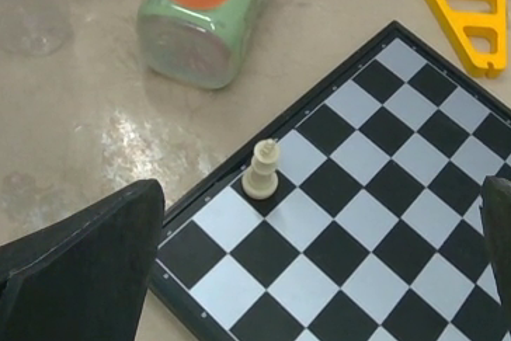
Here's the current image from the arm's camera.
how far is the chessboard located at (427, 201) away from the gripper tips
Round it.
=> The chessboard is 0.29 meters away.
